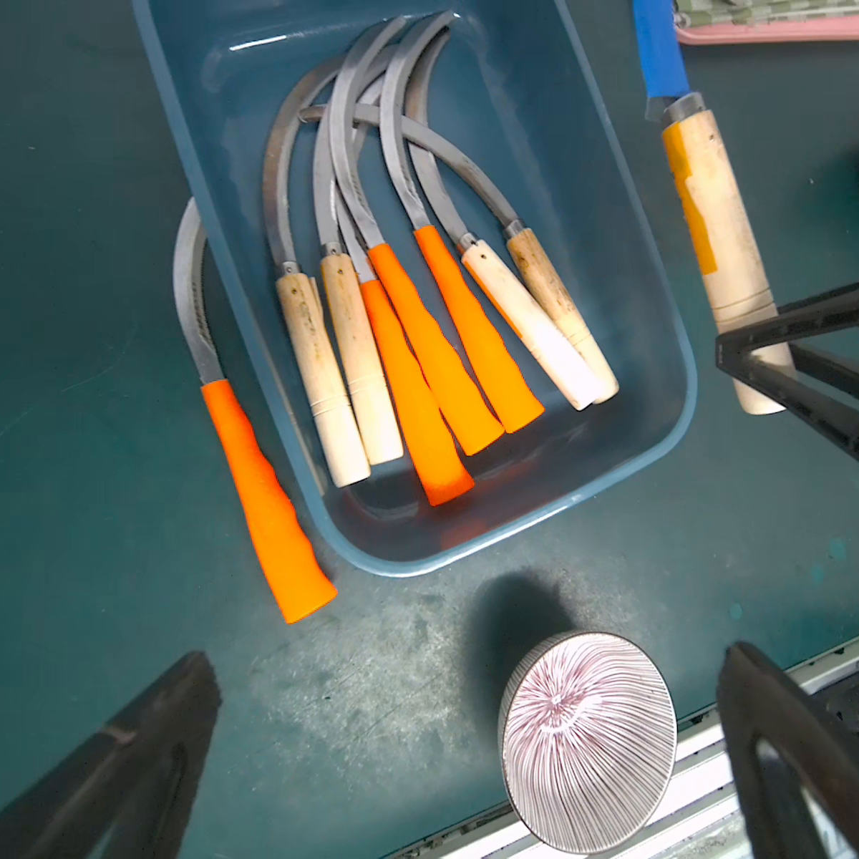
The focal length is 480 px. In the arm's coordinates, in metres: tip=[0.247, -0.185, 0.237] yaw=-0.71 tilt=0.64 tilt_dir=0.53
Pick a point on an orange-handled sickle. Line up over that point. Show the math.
Orange-handled sickle: pixel (301, 588)
Where the gripper would land: (379, 567)
Gap right in the image ~ -0.040 m
Gap up in the image ~ -0.018 m
Image right, in the arm's axes = (cos(yaw), sin(yaw)) = (cos(-0.71), sin(-0.71)) = (0.758, -0.652)
Image up, in the arm's axes = (-sin(yaw), cos(yaw)) = (0.652, 0.758)
Move = gap right * image right + gap up * image up = -0.040 * (0.758, -0.652) + (-0.018) * (0.652, 0.758) = (-0.042, 0.012) m
Goal = tip + move = (0.247, -0.185) + (-0.042, 0.012) = (0.205, -0.173) m
Length of the move = sqrt((-0.042)**2 + 0.012**2) = 0.044 m
Lined up already (within 0.02 m)? 0.044 >= 0.02, so no
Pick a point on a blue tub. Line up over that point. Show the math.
Blue tub: pixel (516, 96)
Where the gripper would land: (379, 567)
Gap right in the image ~ 0.098 m
Gap up in the image ~ 0.302 m
Image right, in the arm's axes = (cos(yaw), sin(yaw)) = (cos(-0.71), sin(-0.71)) = (0.758, -0.652)
Image up, in the arm's axes = (-sin(yaw), cos(yaw)) = (0.652, 0.758)
Move = gap right * image right + gap up * image up = 0.098 * (0.758, -0.652) + 0.302 * (0.652, 0.758) = (0.271, 0.165) m
Goal = tip + move = (0.247, -0.185) + (0.271, 0.165) = (0.518, -0.020) m
Length of the move = sqrt(0.271**2 + 0.165**2) = 0.317 m
Lined up already (within 0.02 m)? 0.317 >= 0.02, so no
